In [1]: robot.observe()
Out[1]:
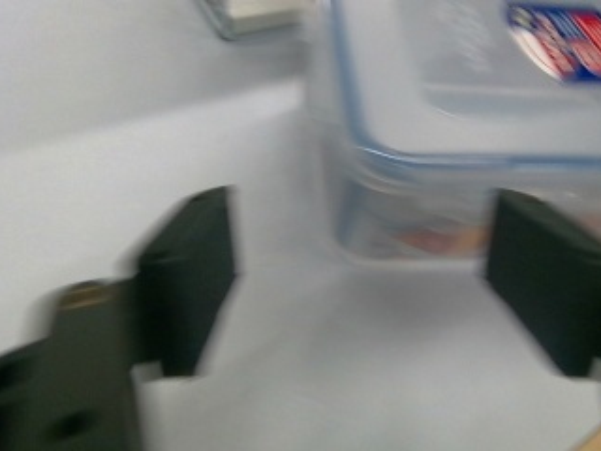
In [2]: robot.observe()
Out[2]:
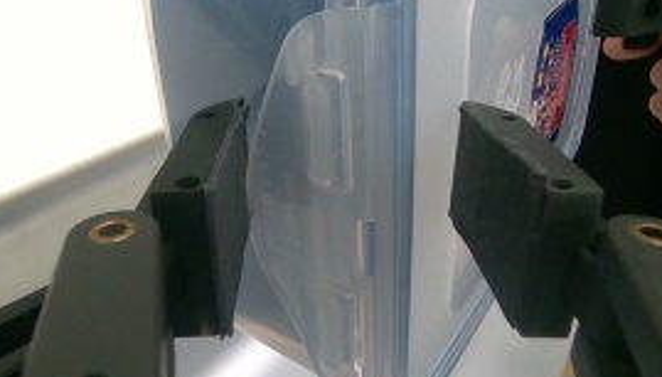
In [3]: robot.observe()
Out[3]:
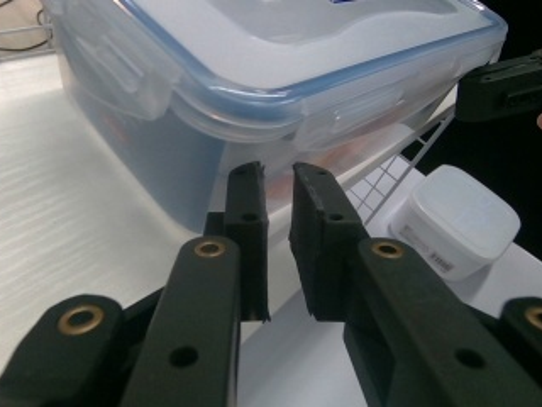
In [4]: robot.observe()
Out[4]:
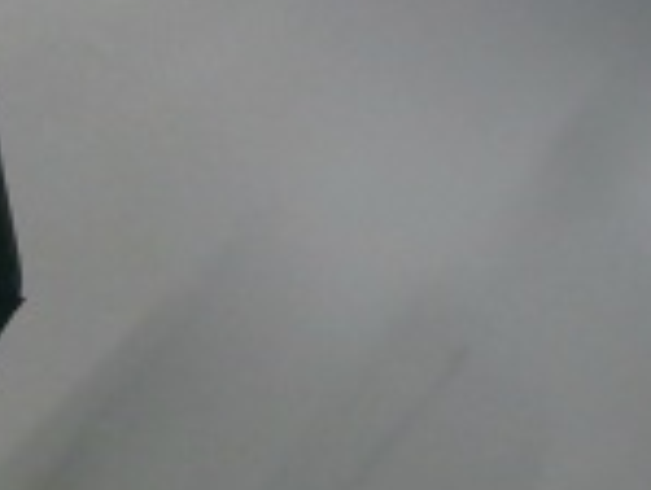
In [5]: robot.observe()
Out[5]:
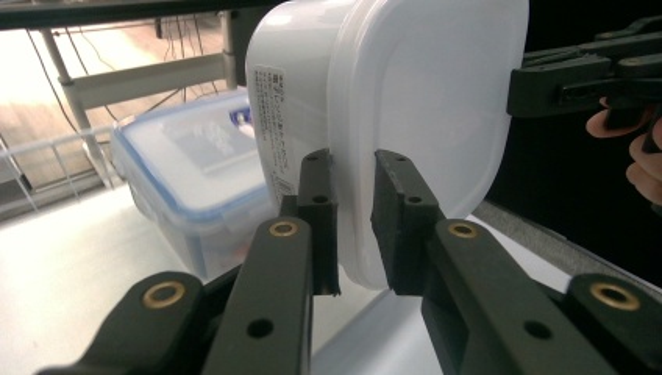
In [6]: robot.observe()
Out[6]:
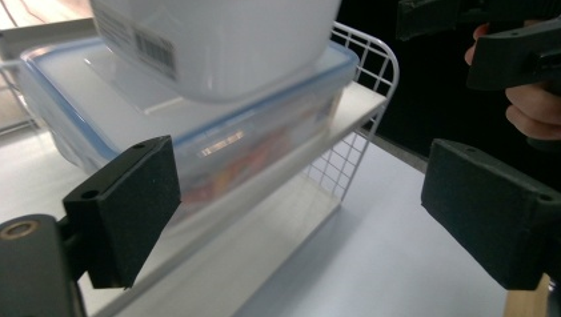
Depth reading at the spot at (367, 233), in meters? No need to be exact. 0.43
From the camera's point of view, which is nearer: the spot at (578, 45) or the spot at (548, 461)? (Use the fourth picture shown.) spot at (548, 461)
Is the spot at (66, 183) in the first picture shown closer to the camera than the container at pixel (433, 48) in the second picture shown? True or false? false
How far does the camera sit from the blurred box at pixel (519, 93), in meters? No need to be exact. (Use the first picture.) 0.12
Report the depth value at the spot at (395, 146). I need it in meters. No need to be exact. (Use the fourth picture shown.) 0.14
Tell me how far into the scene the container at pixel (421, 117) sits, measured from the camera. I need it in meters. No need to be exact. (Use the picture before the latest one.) 0.16
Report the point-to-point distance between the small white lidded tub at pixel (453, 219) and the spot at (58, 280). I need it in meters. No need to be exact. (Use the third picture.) 0.40
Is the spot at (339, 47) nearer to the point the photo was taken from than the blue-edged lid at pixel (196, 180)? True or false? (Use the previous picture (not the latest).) true
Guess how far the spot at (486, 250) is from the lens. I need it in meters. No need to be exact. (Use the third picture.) 0.40
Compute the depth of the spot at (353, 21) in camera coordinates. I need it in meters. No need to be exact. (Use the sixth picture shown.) 1.26
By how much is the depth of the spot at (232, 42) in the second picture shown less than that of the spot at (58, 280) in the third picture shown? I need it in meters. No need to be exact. 0.16
